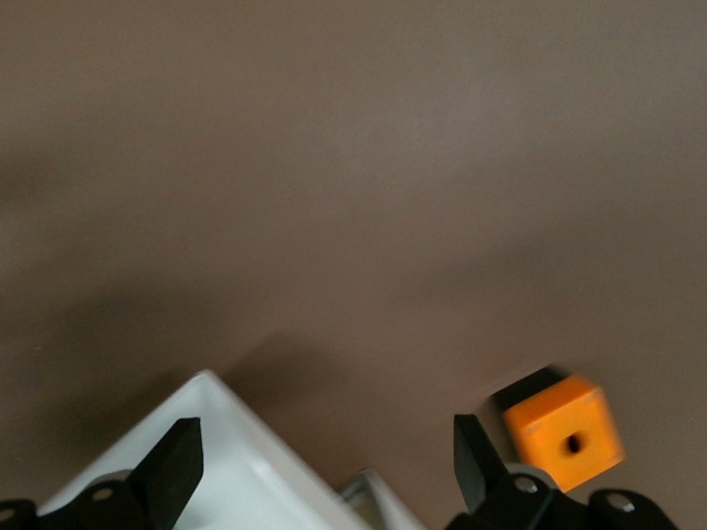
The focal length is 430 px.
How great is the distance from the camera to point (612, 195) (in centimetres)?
41.1

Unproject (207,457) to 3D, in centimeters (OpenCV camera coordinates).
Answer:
(-12.3, 15.7, 34.9)

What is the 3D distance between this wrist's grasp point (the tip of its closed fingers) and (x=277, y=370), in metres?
0.222

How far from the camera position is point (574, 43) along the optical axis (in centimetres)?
38.5

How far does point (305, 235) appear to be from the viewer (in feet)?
1.202

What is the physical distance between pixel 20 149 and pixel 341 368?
30.8 centimetres

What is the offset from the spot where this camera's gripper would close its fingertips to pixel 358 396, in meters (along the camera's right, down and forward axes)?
(0.013, 0.060, 0.229)

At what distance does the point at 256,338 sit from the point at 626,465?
0.417 metres

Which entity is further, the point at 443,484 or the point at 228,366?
the point at 443,484

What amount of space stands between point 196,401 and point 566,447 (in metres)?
0.311

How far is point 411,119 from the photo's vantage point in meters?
0.370

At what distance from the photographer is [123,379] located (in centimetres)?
35.3

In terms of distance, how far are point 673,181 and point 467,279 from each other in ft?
0.767

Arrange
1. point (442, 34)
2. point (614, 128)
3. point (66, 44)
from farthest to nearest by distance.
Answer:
1. point (614, 128)
2. point (442, 34)
3. point (66, 44)

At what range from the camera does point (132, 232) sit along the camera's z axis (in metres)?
0.342

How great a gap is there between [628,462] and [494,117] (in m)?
0.392

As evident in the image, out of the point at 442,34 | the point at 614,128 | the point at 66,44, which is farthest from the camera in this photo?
the point at 614,128

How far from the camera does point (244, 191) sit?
0.354 meters

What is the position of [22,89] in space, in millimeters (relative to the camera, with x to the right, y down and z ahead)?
(-249, -132, 316)

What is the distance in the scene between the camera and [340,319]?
1.250ft

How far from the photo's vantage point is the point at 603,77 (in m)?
0.394

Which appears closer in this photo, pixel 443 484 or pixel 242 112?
pixel 242 112

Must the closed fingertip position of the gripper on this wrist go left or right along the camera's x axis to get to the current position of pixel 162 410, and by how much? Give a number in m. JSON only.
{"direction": "left", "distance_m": 0.129}

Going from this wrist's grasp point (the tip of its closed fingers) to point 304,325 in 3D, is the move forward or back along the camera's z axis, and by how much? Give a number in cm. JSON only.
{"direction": "forward", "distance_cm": 21.2}

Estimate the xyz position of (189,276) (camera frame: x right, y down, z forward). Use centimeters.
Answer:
(-13.8, 0.8, 35.4)

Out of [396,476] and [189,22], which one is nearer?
[189,22]

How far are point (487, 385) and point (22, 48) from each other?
47.6 centimetres
